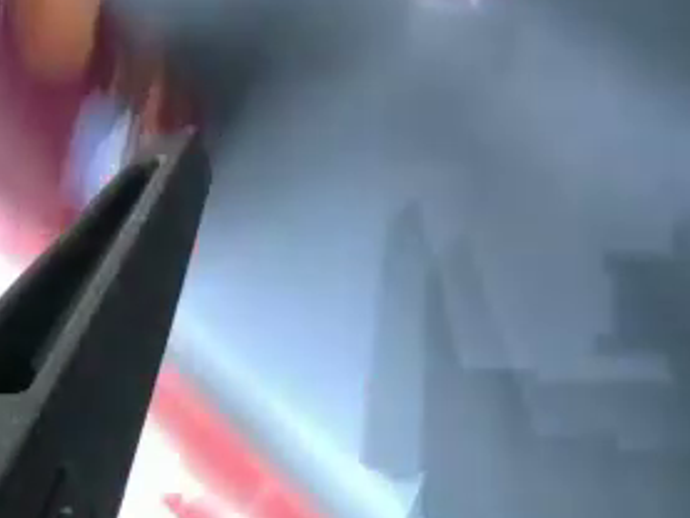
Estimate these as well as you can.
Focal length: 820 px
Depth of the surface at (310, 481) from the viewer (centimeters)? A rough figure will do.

19

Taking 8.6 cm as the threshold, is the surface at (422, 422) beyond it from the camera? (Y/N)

Y

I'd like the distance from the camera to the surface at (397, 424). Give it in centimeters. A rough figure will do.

19

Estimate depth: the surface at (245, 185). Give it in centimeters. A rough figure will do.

22

